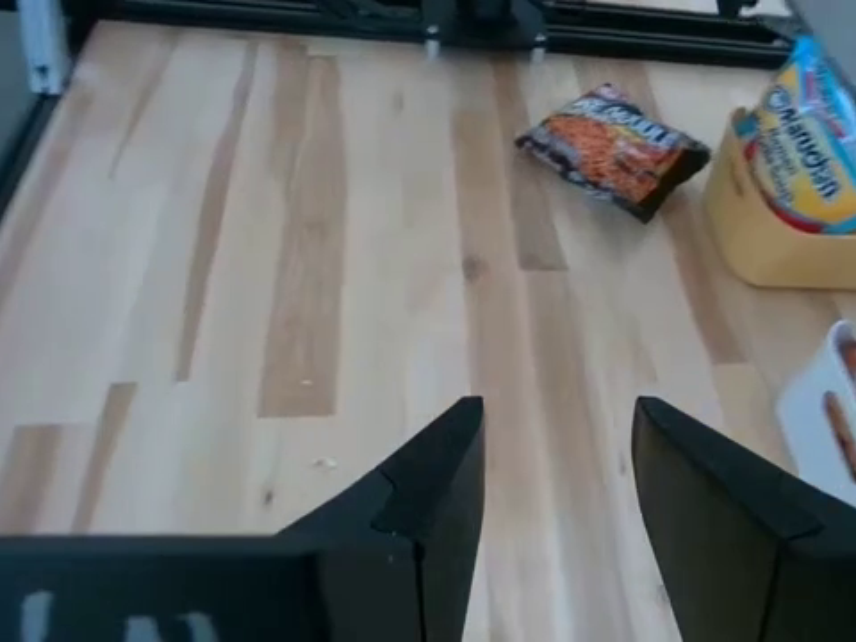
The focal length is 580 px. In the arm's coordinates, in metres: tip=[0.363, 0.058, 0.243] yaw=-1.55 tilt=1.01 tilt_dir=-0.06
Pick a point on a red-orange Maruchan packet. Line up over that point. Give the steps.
Red-orange Maruchan packet: at (612, 150)
Spot straight below the gripper: (466, 639)
Gap right in the picture: about 0.100 m
Gap up in the picture: about 0.347 m
Picture right, in the arm's axes = (cos(yaw), sin(yaw)) = (cos(-1.55), sin(-1.55)) = (0.021, -1.000)
Picture up, in the arm's axes = (-sin(yaw), cos(yaw)) = (1.000, 0.021)
Move = gap right * picture right + gap up * picture up = 0.100 * (0.021, -1.000) + 0.347 * (1.000, 0.021) = (0.349, -0.093) m
New position = tip + move = (0.363, 0.058) + (0.349, -0.093) = (0.712, -0.035) m
Distance to move = sqrt(0.349^2 + (-0.093)^2) = 0.361 m
Lined up before the move (within 0.02 m)? 0.361 >= 0.02, so no
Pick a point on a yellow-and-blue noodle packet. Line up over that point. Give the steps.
Yellow-and-blue noodle packet: at (830, 193)
Spot straight below the gripper: (466, 639)
Gap right in the picture: about 0.224 m
Gap up in the picture: about 0.250 m
Picture right, in the arm's axes = (cos(yaw), sin(yaw)) = (cos(-1.55), sin(-1.55)) = (0.021, -1.000)
Picture up, in the arm's axes = (-sin(yaw), cos(yaw)) = (1.000, 0.021)
Move = gap right * picture right + gap up * picture up = 0.224 * (0.021, -1.000) + 0.250 * (1.000, 0.021) = (0.255, -0.219) m
New position = tip + move = (0.363, 0.058) + (0.255, -0.219) = (0.618, -0.161) m
Distance to move = sqrt(0.255^2 + (-0.219)^2) = 0.336 m
Lined up before the move (within 0.02 m)? 0.336 >= 0.02, so no
